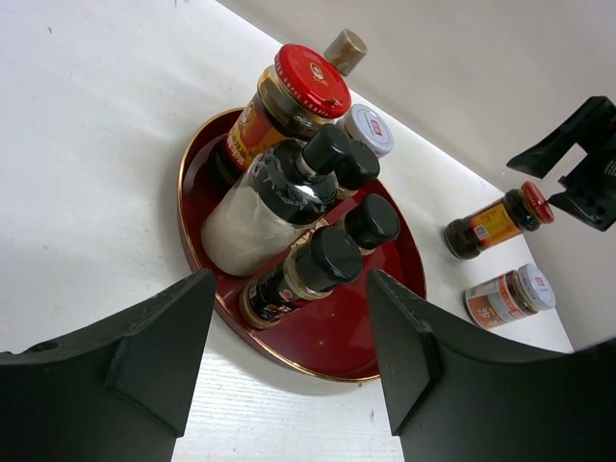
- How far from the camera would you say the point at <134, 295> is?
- roughly 0.26 meters
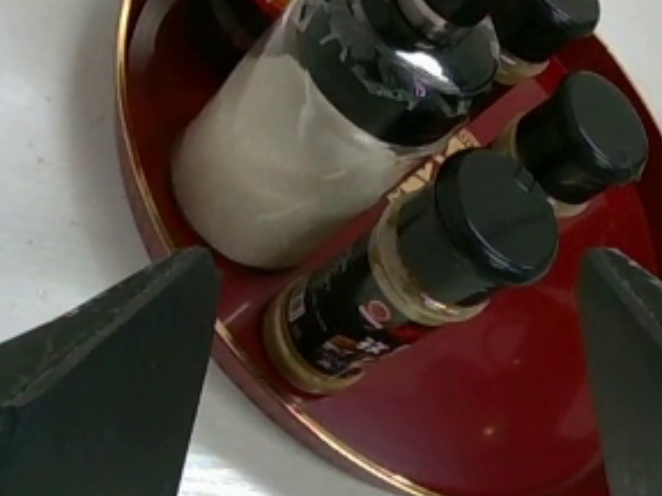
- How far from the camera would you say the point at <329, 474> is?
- roughly 0.30 meters
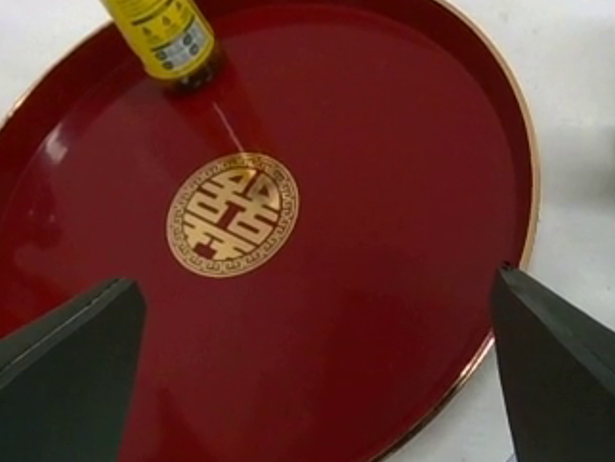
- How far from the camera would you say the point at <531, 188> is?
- roughly 0.31 meters
